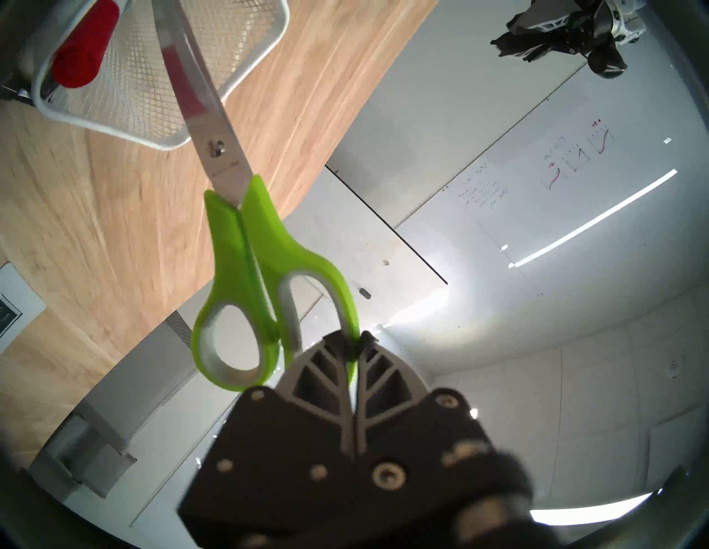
From the viewpoint of this photo, the scissors @ [245, 246] are 0.10 m away.
As the crow flies, the spot at pixel [108, 411] to the scissors @ [245, 246] is 0.96 m.
The image puts the spot at pixel [563, 110] at a depth of 1.36 m.
The estimated depth of the spot at pixel [196, 422] from the camera is 1.86 m.
